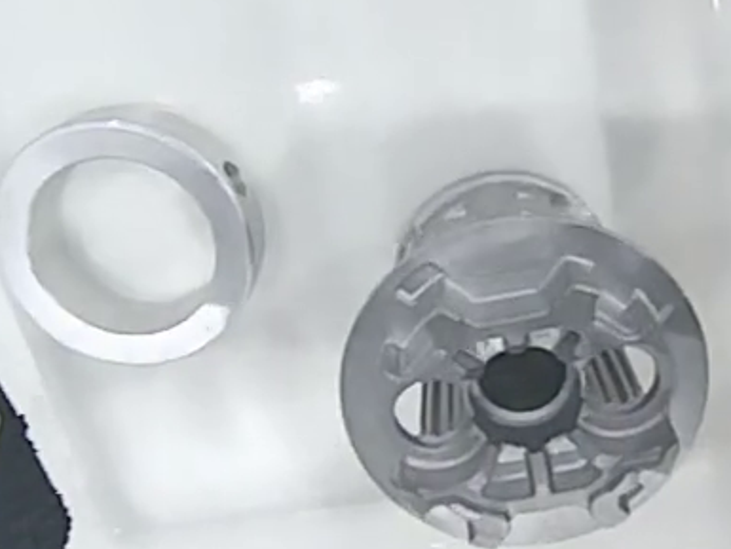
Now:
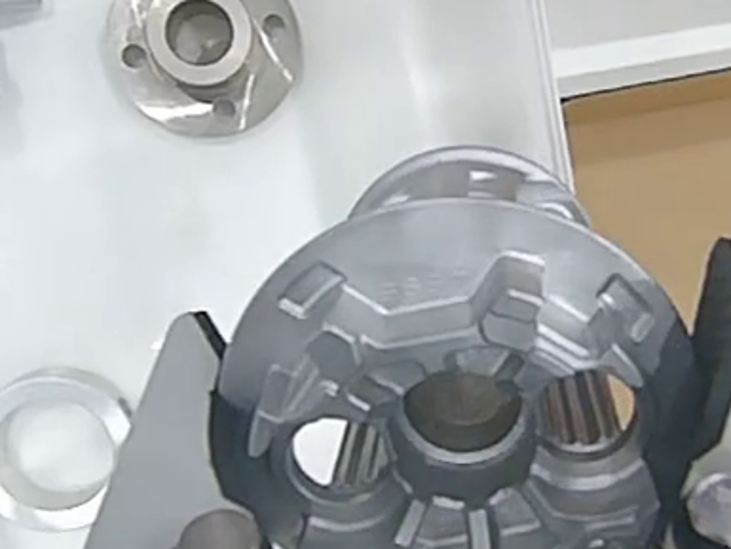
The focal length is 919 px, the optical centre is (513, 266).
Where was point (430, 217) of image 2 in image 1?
moved
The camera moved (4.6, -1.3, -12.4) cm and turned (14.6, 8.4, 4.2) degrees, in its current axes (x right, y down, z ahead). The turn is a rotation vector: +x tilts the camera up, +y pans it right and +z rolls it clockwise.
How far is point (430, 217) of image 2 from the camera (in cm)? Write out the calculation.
Match in image 1: it moved, so can't triangulate
Estimated depth: about 10.9 cm
